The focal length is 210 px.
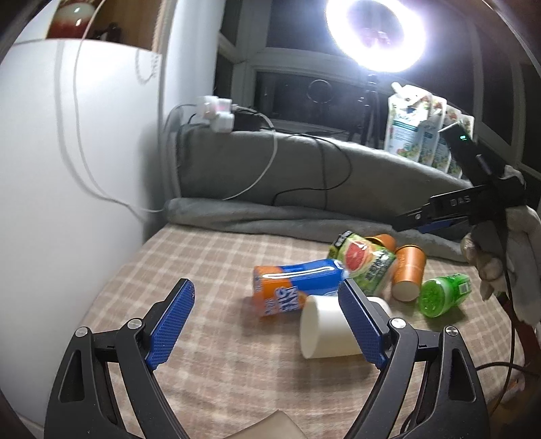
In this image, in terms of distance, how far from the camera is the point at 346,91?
90.5 centimetres

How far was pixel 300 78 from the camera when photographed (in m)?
0.909

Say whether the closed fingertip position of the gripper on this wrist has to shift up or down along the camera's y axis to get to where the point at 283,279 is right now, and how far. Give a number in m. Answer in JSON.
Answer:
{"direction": "down", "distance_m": 0.027}

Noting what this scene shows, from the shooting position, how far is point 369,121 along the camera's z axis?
15.90 inches

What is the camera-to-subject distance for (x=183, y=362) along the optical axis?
6.91 inches

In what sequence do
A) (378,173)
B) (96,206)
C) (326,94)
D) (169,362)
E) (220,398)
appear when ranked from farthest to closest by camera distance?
(326,94), (378,173), (96,206), (169,362), (220,398)

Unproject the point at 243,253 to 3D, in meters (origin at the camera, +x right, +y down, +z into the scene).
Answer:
(-0.040, 0.050, 0.356)

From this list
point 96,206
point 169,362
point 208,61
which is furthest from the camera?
point 208,61

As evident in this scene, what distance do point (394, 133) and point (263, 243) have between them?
1.470 ft

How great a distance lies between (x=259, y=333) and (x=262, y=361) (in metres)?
0.039

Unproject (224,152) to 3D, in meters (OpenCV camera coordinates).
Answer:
(-0.086, -0.147, 0.398)

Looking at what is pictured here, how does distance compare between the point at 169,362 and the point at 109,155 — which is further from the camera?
the point at 109,155

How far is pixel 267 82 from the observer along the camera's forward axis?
3.096 feet

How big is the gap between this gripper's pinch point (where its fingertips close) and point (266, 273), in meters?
0.105

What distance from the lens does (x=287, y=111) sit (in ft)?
3.358

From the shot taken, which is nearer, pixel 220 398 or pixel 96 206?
pixel 220 398

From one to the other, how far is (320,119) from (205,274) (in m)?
1.048

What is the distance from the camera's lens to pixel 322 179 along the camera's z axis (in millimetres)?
394

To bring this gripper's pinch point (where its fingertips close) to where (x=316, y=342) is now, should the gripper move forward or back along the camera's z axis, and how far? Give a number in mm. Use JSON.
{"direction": "forward", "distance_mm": 39}

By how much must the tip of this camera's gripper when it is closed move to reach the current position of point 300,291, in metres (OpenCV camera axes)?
(0.039, 0.043, 0.099)

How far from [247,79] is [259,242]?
95.1cm

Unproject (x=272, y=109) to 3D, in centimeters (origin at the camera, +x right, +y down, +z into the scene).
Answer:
(3.3, -63.5, 102.8)

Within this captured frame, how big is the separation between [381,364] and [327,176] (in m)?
0.372

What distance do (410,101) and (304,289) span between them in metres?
0.542

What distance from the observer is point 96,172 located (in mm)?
244

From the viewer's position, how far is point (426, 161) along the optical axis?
43.8cm

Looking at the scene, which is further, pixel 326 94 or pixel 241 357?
pixel 326 94
